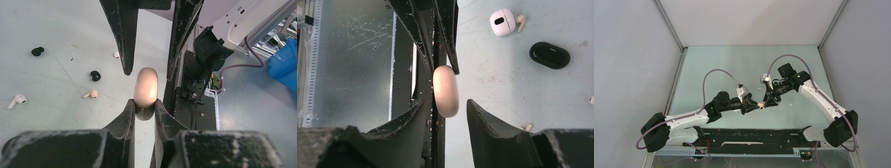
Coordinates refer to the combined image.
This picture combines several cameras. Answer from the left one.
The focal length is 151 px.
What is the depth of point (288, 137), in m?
0.445
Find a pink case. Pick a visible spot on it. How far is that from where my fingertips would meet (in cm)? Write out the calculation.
Where the fingertips would meet: at (147, 102), depth ~ 14.9 cm
Pink case: at (146, 84), depth ~ 13.8 cm
Ahead = object depth - fingertip depth = 13.8 - 14.9 = -1.1 cm
Right of the fingertips ~ -0.1 cm
Down from the fingertips ~ -1.8 cm
Distance = sqrt(ahead**2 + right**2 + down**2) = sqrt((-1.1)**2 + (-0.1)**2 + (-1.8)**2) = 2.1 cm
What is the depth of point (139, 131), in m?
0.323
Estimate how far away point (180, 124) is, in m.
0.087
